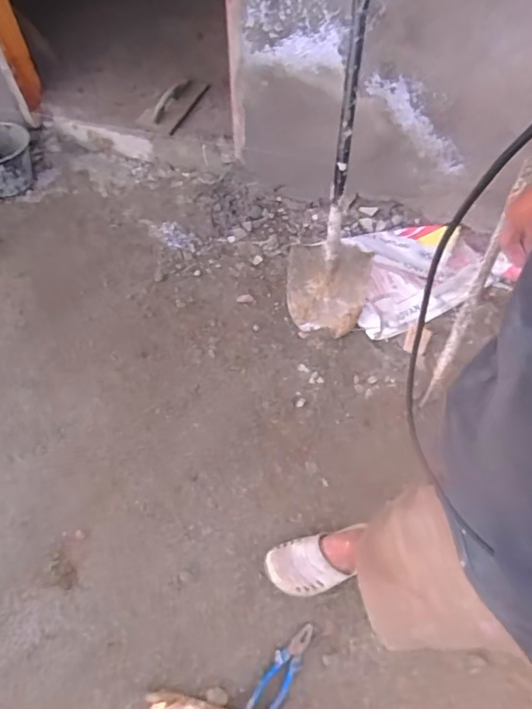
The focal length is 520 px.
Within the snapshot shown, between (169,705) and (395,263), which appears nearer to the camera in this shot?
(169,705)

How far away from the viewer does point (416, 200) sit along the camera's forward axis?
172.9 centimetres

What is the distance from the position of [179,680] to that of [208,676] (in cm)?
5.8

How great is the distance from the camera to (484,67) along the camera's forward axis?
1.29 m

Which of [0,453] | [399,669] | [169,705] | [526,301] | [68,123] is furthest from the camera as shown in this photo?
[68,123]

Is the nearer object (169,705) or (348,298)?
(169,705)

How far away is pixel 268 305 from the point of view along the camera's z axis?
162.4 cm

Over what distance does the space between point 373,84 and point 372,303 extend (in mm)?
612

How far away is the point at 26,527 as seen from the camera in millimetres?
1173

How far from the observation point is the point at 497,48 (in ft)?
4.09

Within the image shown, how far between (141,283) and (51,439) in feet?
1.87

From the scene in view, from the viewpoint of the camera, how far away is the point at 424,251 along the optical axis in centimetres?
172.2

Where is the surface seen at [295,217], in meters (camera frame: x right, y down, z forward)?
(0.102, -0.488, 1.819)

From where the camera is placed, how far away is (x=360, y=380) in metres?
1.51

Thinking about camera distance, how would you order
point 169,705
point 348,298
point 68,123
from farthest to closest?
point 68,123, point 348,298, point 169,705

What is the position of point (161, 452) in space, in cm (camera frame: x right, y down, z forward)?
(-26.1, 24.3, 128.9)

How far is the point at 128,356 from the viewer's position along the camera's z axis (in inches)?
56.41

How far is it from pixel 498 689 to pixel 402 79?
4.624 feet

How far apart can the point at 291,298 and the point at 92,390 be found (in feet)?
2.09

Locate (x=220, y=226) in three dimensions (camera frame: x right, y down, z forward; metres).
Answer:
(-0.158, -0.448, 1.776)

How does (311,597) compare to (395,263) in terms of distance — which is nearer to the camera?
(311,597)

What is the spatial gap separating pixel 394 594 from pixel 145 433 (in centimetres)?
73.5

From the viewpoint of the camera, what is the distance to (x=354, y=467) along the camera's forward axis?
4.409 ft
